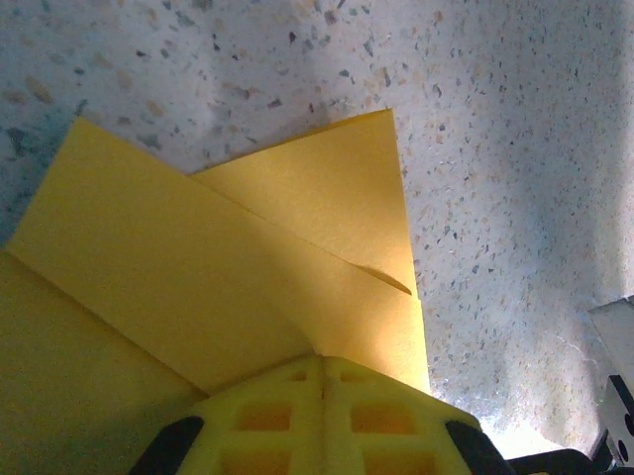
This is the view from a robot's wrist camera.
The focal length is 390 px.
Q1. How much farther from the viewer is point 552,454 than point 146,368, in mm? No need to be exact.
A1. 61 millimeters

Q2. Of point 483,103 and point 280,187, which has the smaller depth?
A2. Point 280,187

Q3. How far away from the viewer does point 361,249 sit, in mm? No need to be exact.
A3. 91 millimeters

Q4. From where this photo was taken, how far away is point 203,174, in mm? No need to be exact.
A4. 68 millimeters

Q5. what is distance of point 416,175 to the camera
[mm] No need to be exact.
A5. 109 millimeters

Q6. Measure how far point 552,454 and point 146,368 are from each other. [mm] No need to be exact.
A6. 131 millimeters

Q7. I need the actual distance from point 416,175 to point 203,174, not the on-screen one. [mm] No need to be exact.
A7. 64 millimeters

